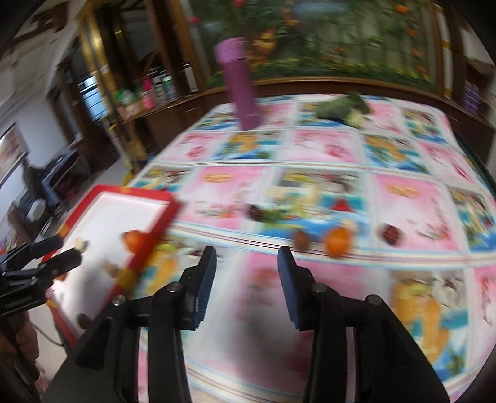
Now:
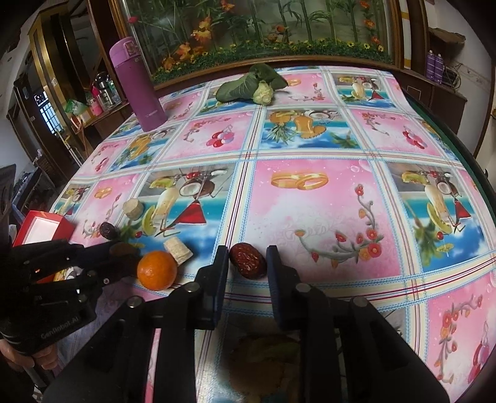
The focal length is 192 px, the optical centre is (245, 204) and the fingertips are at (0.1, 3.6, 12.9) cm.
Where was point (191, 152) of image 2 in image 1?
[313, 157]
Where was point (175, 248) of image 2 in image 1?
[352, 227]
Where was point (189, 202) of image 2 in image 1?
[336, 196]
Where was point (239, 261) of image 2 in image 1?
[389, 237]
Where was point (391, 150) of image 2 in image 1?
[448, 177]
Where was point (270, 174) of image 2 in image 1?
[384, 184]
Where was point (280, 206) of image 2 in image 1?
[397, 206]
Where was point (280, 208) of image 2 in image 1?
[397, 207]
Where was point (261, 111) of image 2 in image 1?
[357, 133]
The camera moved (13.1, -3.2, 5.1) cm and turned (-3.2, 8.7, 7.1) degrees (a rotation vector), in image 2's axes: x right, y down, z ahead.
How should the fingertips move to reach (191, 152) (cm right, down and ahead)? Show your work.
Match in image 1: (313, 157)
Lens distortion: too large to triangulate
Estimated depth ≈ 24.8 cm
Right of the camera ≈ -7.4 cm
Down from the camera ≈ -7.1 cm
Offset = (right, down, depth) − fingertips = (-7.4, -7.1, 24.8) − (0.1, 3.6, 12.9) = (-7.5, -10.7, 11.9) cm
Would closing now pinch that exact spot? no
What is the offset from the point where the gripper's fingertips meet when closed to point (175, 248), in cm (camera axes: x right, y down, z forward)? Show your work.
Match in image 1: (352, 227)
Lens distortion: too large to triangulate
Estimated depth ≈ 12.9 cm
Right of the camera ≈ -5.0 cm
Down from the camera ≈ 3.2 cm
Offset = (right, down, depth) − fingertips = (-5.0, 3.2, 12.9) − (0.1, 3.6, 12.9) = (-5.1, -0.4, 0.0) cm
Would closing now pinch that exact spot? no
